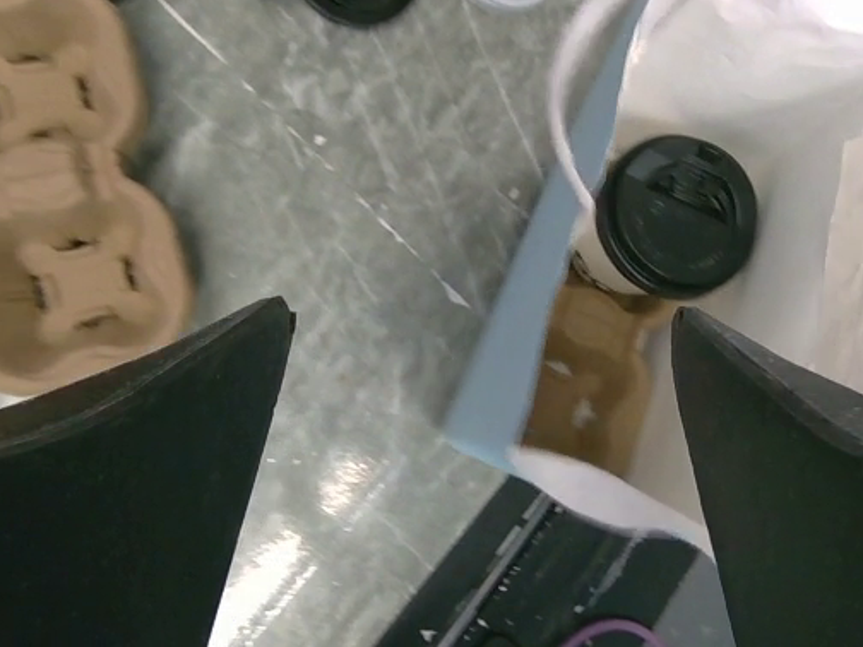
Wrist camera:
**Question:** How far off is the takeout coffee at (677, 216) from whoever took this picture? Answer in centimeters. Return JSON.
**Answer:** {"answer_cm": 32.1}

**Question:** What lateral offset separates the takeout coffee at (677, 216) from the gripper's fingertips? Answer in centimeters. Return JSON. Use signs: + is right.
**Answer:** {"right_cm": 8.7}

